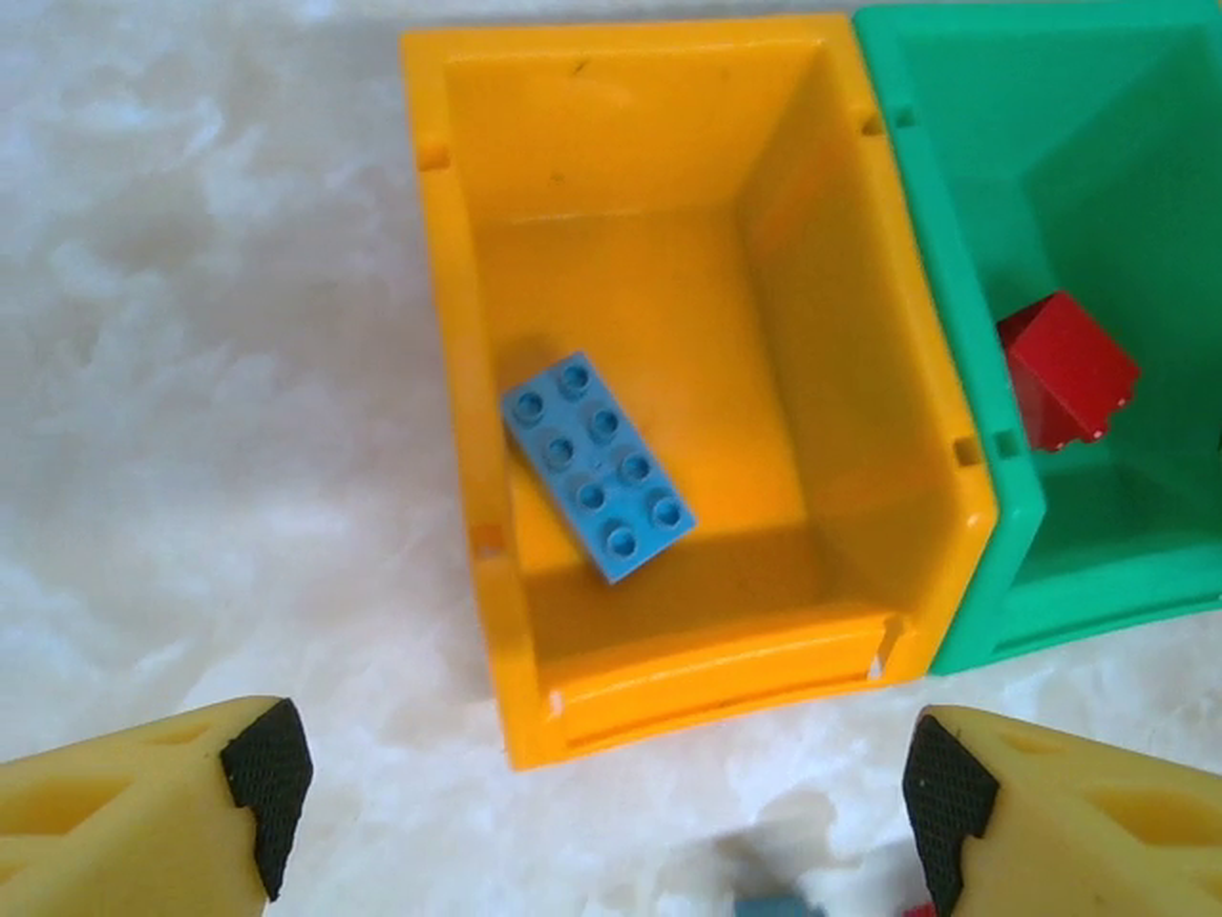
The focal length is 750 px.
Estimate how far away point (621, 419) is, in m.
0.222
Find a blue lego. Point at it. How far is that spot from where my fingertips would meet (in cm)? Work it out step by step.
Where the fingertips would meet: pixel (604, 739), depth ≈ 9.4 cm
Blue lego: pixel (596, 465), depth ≈ 21.9 cm
Ahead = object depth - fingertip depth = 21.9 - 9.4 = 12.5 cm
Right of the fingertips ≈ -0.1 cm
Down from the fingertips ≈ -3.4 cm
Total distance = sqrt(ahead^2 + right^2 + down^2) = sqrt(12.5^2 + (-0.1)^2 + (-3.4)^2) = 13.0 cm
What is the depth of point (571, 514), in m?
0.216
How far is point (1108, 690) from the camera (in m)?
0.255
